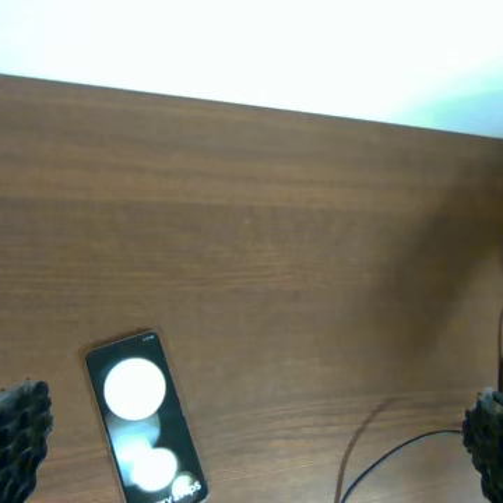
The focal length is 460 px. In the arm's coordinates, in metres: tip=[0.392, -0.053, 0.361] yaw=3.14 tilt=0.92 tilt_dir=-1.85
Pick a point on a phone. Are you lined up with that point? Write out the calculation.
Phone: pixel (139, 405)
Where the gripper would land if lowered straight down: (130, 439)
Offset right in the image ~ 0.003 m
Offset up in the image ~ 0.030 m
Image right, in the arm's axes = (cos(yaw), sin(yaw)) = (cos(3.14), sin(3.14)) = (-1.000, 0.002)
Image up, in the arm's axes = (-sin(yaw), cos(yaw)) = (-0.002, -1.000)
Move = offset right * image right + offset up * image up = 0.003 * (-1.000, 0.002) + 0.030 * (-0.002, -1.000) = (-0.003, -0.030) m
New position = tip + move = (0.392, -0.053) + (-0.003, -0.030) = (0.389, -0.083) m
Distance to move = sqrt((-0.003)**2 + (-0.030)**2) = 0.030 m
Lined up (within 0.02 m)? 0.030 >= 0.02, so no
